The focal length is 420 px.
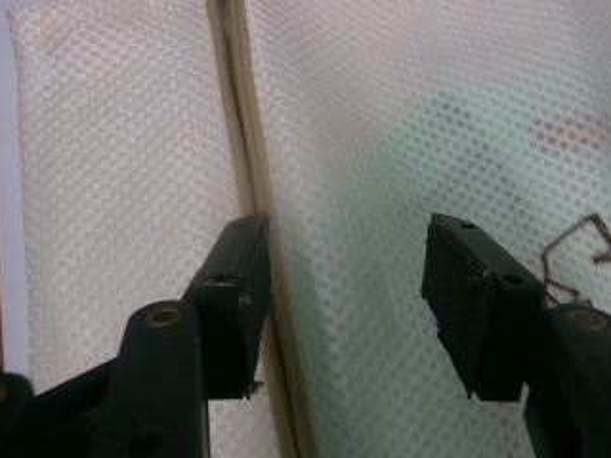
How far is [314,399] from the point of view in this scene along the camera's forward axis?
13.2cm

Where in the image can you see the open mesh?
(400,115)

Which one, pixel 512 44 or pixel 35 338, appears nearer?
pixel 35 338

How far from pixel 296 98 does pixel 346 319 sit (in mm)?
84

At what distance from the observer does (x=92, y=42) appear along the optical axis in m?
0.157

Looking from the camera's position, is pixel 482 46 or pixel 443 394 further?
pixel 482 46

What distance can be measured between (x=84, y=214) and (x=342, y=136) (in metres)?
0.097

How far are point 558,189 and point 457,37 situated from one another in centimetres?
7.3

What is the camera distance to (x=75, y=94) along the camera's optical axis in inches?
6.05

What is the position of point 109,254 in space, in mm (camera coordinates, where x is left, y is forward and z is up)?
(68, 144, -9)

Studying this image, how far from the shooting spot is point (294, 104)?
157 millimetres

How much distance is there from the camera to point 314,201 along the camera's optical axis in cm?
14.7

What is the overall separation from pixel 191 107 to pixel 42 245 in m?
0.072

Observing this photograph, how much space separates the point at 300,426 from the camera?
0.430 feet

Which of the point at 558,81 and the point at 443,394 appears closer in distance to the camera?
the point at 443,394

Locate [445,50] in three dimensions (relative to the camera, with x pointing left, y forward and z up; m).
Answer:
(-0.056, 0.166, 0.072)

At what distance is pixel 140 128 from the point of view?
0.153 m

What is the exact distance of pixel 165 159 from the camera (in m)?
0.151
